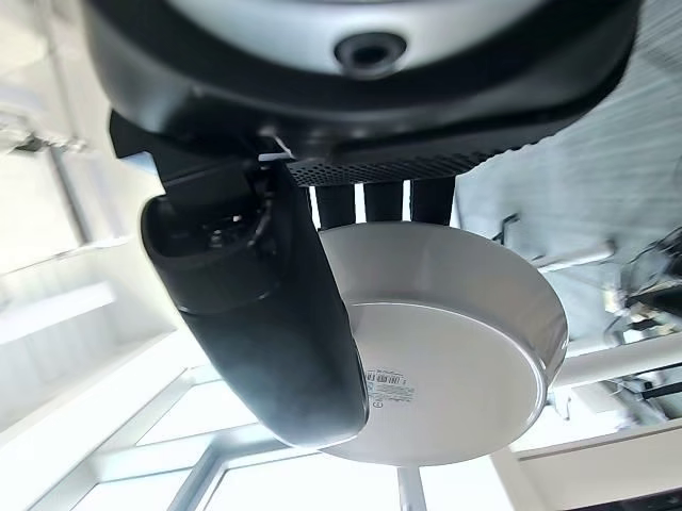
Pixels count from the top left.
### Say the depth of pixel (x=278, y=419). (Unit: cm)
~7.6 cm

### Is pixel (x=433, y=462) nearer the camera than pixel (x=327, y=249) is? Write 1 for yes and 0 for no.
0

### So is pixel (x=474, y=330) further from the camera than 4.5 cm, would you say? Write 1 for yes and 0 for no.
1

### delta depth pixel (x=369, y=424) vs pixel (x=327, y=385) (cm)?
~8.1 cm

### Estimate the camera's range to pixel (x=304, y=179). (Unit: cm)
~8.5 cm

